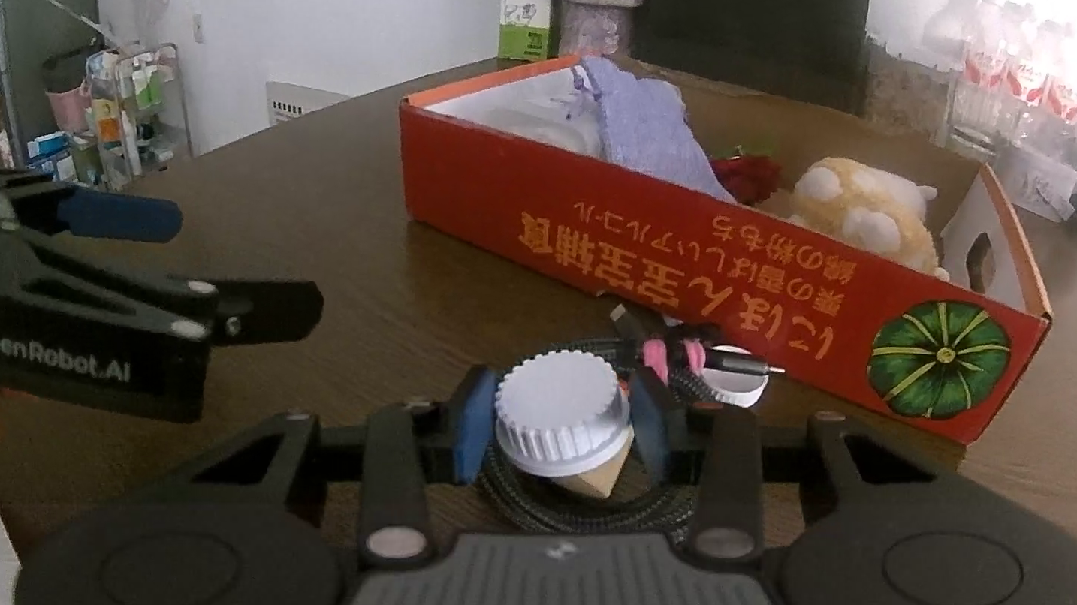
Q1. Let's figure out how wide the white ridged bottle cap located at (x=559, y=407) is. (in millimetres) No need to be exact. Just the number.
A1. 33

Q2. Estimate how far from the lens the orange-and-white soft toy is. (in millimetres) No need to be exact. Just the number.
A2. 278

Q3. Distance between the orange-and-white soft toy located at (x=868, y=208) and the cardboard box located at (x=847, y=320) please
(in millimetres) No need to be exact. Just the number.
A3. 109

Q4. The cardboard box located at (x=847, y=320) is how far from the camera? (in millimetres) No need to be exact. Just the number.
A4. 201

